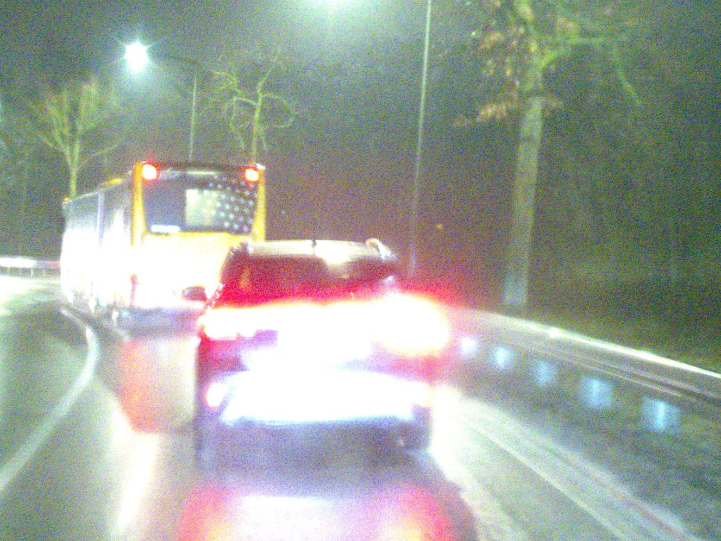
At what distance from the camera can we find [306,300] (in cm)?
1050

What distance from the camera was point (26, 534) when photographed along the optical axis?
324 inches

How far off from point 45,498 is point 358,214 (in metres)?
2.78

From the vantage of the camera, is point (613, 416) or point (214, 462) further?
point (613, 416)

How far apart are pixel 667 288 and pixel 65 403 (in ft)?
62.5

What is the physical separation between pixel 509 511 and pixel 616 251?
21.9 m

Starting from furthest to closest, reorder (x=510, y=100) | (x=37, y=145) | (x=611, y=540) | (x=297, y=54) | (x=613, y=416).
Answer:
(x=37, y=145) > (x=297, y=54) > (x=510, y=100) > (x=613, y=416) > (x=611, y=540)

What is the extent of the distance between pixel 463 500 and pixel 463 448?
27.0 inches

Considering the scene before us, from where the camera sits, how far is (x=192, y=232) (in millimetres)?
28596

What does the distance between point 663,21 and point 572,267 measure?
557 inches

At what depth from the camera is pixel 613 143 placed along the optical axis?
3264 cm

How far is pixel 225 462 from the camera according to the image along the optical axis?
1040cm

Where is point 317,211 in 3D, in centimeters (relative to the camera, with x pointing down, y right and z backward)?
(-39, -28, -1040)

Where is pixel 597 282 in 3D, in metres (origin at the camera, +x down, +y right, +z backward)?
(0.24, 4.81, -32.26)

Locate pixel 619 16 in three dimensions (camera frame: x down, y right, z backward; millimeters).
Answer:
(-2941, 3017, -18473)

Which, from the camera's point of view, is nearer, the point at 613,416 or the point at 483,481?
the point at 483,481

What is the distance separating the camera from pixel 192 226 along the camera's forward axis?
28.6 meters

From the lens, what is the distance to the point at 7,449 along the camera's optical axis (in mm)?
11849

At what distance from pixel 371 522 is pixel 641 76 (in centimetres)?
988

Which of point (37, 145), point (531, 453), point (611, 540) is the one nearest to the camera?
point (611, 540)

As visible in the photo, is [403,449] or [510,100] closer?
[403,449]

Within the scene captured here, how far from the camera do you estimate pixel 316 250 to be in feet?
34.5

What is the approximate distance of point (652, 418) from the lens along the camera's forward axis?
13.7m
